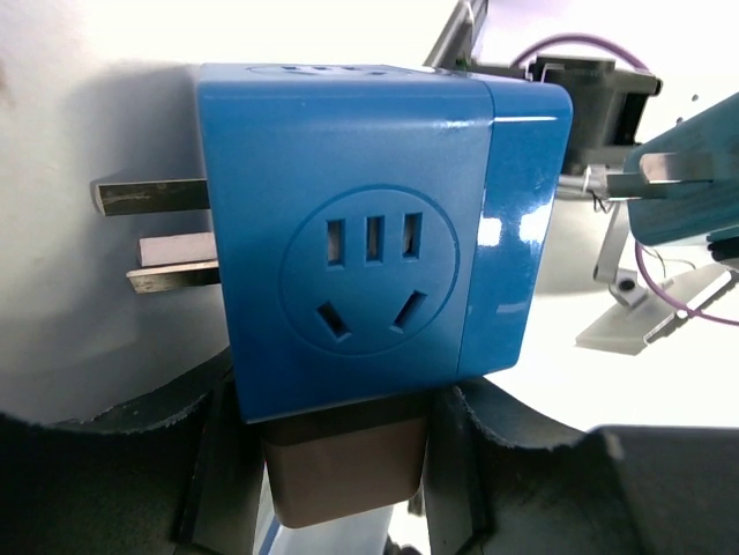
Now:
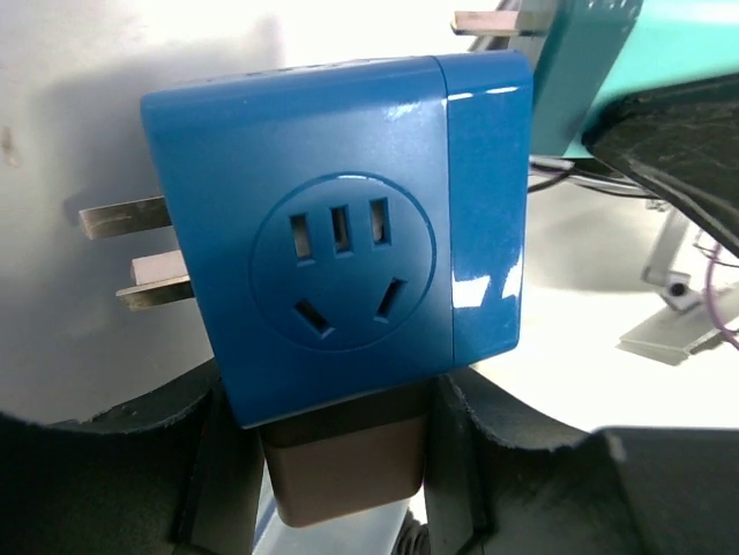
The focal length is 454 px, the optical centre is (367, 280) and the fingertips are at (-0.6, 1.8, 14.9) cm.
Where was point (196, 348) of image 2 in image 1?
[202, 346]
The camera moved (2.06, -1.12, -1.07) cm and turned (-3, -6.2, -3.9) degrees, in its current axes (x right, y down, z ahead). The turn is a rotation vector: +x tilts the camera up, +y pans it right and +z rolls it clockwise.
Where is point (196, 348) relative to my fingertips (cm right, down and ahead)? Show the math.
Match in image 1: (202, 346)
Lens distortion: small
Without the rotation = (202, 346) rotated by (3, 6.2, 3.9) degrees = (253, 311)
Shift in x = 253 - 196 = 57 px
Pixels from centre = 253 - 367 = -114 px
Depth = (focal length * move right - pixels from centre * move ahead) / shift = (454 * 2.06 - (-114) * (-1.07)) / 57 = (935.24 - 121.98) / 57 = 813.26 / 57 = 14.3 cm
Right of the camera = (x - centre x) * depth / focal length = (196 - 367) * 14.3 / 454 = -5.4 cm
Down from the camera = (y - centre y) * depth / focal length = (348 - 280) * 14.3 / 454 = 2.1 cm
From the fingertips = (right, down, depth) - fingertips = (-5.4, 2.1, 14.3) - (-0.6, 1.8, 14.9) = (-4.8, 0.3, -0.6) cm
Between the fingers? maybe
